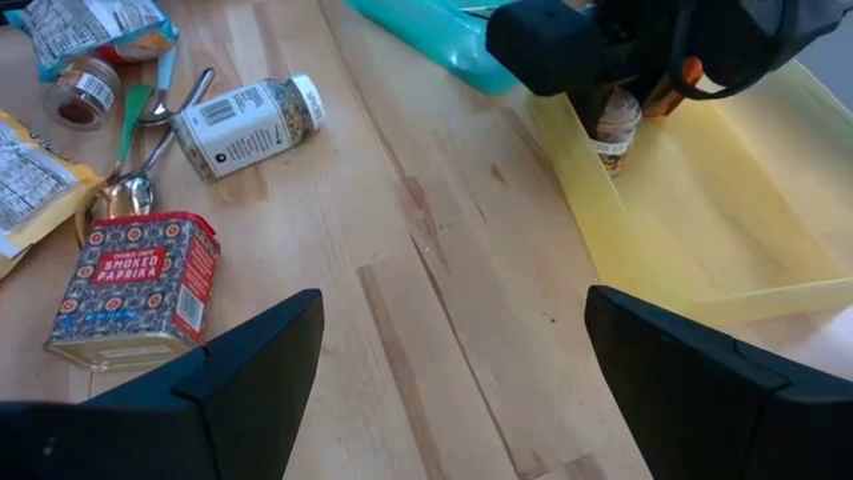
What translation, in centimetres, carries the fingertip point onto the small spice jar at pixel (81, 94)? Express it along the camera axes: x right, y down, z forward.
Answer: (-28.2, -13.2, 23.1)
